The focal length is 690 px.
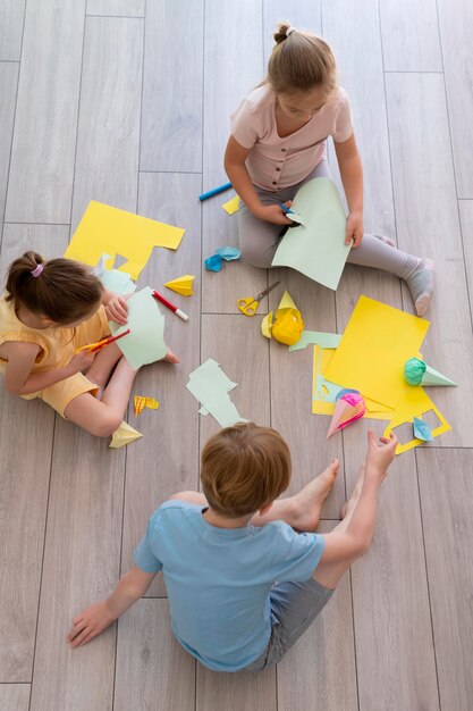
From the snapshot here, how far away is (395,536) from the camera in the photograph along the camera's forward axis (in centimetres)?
140

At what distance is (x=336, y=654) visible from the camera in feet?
4.31

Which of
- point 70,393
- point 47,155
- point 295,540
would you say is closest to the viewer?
point 295,540

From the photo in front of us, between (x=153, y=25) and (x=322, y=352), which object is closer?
(x=322, y=352)

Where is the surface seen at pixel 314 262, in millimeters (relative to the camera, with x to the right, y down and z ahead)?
(173, -204, 1518)

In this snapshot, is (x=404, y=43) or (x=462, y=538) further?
(x=404, y=43)

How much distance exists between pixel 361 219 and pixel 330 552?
2.50 ft

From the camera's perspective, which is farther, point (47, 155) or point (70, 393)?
point (47, 155)

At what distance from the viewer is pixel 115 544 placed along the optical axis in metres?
1.37

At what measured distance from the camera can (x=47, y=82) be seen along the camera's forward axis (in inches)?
69.4

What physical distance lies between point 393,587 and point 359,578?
0.07 meters

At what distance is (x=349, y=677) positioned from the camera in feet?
4.27

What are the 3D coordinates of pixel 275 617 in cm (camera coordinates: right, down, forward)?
(7, 47, 123)

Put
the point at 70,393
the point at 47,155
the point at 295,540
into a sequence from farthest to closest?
the point at 47,155, the point at 70,393, the point at 295,540

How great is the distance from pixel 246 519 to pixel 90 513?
0.48m

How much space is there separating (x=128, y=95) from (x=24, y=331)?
0.81 m

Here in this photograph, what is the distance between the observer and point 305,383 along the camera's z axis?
1515 millimetres

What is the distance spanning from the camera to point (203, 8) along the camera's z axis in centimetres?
185

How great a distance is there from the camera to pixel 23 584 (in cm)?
133

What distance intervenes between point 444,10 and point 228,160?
89 cm

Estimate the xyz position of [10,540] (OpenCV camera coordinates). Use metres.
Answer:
(-0.45, 0.36, 1.36)

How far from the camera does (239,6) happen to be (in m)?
1.85

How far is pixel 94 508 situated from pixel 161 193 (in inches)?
30.0
